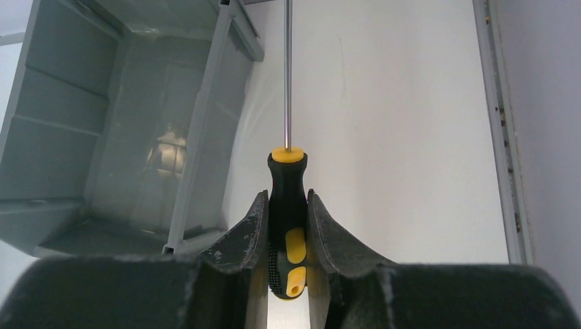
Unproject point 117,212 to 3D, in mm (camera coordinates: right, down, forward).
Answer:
(-323, 87, 539)

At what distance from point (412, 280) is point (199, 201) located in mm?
401

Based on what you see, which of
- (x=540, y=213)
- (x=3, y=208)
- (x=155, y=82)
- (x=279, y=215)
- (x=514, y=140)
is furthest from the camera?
(x=155, y=82)

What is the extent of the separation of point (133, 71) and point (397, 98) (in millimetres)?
487

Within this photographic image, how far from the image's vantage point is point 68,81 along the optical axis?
0.47 meters

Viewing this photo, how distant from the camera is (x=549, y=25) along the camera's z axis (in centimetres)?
38.9

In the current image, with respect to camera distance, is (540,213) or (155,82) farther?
(155,82)

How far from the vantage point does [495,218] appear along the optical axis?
45.0cm

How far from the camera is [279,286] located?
0.476 ft

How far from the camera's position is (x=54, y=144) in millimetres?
464

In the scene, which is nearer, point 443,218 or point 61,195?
point 443,218

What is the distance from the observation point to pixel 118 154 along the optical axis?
550mm

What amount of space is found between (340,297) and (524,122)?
0.54 meters

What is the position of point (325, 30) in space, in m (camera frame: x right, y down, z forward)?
(0.057, -0.235, 0.515)

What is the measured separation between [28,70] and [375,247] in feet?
1.87

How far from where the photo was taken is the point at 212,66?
0.36m

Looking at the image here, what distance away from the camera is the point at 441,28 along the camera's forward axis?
48.7 centimetres

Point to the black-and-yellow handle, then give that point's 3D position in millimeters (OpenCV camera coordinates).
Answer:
[288,205], at (-2, 18, 131)
